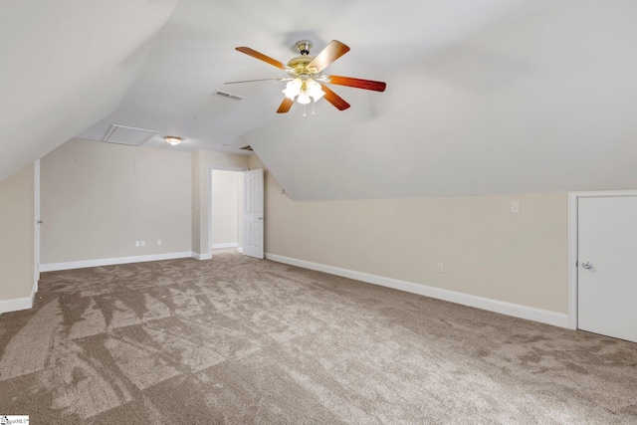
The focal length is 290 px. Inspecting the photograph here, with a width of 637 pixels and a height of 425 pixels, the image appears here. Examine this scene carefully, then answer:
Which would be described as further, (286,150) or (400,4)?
(286,150)

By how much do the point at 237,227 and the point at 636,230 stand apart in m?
8.70

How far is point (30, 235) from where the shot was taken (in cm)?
357

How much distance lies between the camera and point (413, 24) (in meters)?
2.28

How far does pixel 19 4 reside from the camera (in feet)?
2.84

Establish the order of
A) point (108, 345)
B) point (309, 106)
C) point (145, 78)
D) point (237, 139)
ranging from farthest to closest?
point (237, 139)
point (309, 106)
point (145, 78)
point (108, 345)

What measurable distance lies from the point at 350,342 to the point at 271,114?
338 centimetres

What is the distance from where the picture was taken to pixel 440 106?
2.99 metres

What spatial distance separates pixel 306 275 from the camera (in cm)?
531

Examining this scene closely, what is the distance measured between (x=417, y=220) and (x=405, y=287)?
1.02 meters

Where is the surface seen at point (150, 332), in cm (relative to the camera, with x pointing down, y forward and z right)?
(117, 278, -163)

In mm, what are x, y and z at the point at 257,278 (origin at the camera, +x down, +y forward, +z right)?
(1159, 5062, -1080)

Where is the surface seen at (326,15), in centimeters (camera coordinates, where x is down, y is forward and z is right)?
(-150, 219, 6)

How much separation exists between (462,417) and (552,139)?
2.50 meters

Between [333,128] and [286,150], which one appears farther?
[286,150]

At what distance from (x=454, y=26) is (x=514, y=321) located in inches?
116

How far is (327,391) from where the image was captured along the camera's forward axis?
188 centimetres

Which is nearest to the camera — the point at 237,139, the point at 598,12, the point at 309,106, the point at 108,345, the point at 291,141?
the point at 598,12

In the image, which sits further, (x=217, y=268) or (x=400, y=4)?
(x=217, y=268)

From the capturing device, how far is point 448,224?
3881 millimetres

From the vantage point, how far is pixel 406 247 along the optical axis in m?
4.33

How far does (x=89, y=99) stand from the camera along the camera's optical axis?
2748 mm

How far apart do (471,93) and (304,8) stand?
172 centimetres
